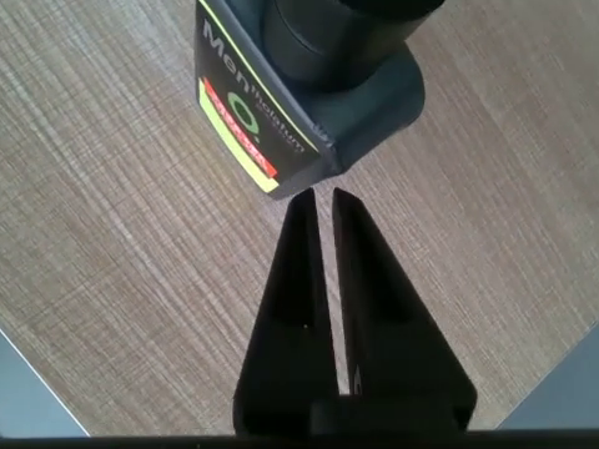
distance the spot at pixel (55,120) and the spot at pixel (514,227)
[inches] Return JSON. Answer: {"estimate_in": 9.4}
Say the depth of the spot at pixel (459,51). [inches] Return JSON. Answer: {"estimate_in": 8.4}
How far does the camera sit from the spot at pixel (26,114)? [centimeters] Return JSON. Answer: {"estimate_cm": 17.4}
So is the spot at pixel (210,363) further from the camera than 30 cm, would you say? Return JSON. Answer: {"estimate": false}
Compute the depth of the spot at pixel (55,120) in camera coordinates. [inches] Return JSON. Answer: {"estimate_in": 7.0}
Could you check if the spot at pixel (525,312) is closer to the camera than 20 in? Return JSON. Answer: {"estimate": true}
